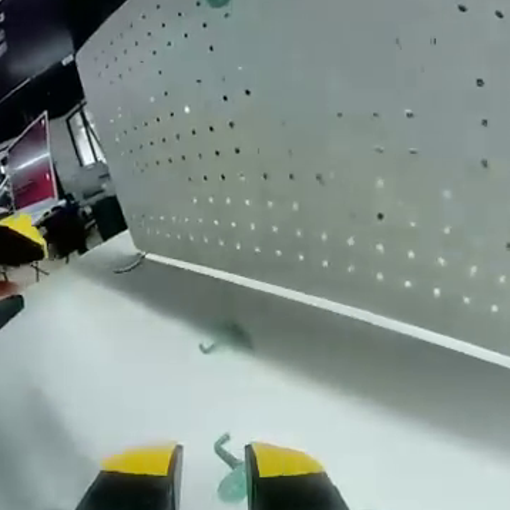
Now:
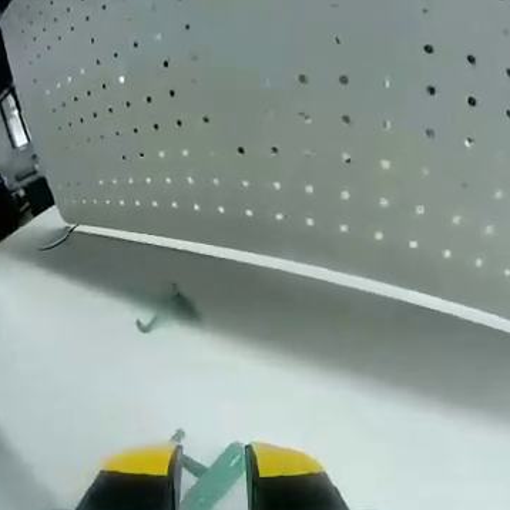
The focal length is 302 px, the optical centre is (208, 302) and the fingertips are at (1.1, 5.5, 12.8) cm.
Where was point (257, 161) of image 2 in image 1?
[308, 214]
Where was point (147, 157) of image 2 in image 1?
[214, 197]
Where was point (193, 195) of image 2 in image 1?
[254, 239]
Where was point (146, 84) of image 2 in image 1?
[208, 116]
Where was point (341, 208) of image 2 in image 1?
[376, 258]
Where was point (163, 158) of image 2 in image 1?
[228, 200]
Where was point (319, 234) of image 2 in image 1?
[358, 280]
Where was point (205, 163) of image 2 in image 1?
[265, 211]
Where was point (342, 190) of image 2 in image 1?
[378, 242]
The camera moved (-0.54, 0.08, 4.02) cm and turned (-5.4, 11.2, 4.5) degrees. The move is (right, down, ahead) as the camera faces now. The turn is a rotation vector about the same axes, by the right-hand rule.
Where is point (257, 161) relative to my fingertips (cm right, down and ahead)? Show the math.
Match in image 1: (308, 214)
Lens distortion: too large to triangulate
Depth by eye ≈ 19.6 cm
Right of the camera ≈ 3.4 cm
Down from the camera ≈ -10.0 cm
From the fingertips = (right, down, depth) - fingertips = (3.4, -10.0, 19.6) - (1.1, 5.5, 12.8) = (2.3, -15.5, 6.8) cm
If I closed now, would that point be between the fingertips? no
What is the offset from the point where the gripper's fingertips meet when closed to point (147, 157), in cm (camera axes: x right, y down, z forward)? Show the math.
Match in image 1: (214, 197)
Lens distortion: too large to triangulate
Depth by eye ≈ 24.6 cm
Right of the camera ≈ -5.5 cm
Down from the camera ≈ -13.1 cm
From the fingertips = (right, down, depth) - fingertips = (-5.5, -13.1, 24.6) - (1.1, 5.5, 12.8) = (-6.6, -18.6, 11.8) cm
If I closed now, would that point be between the fingertips? no
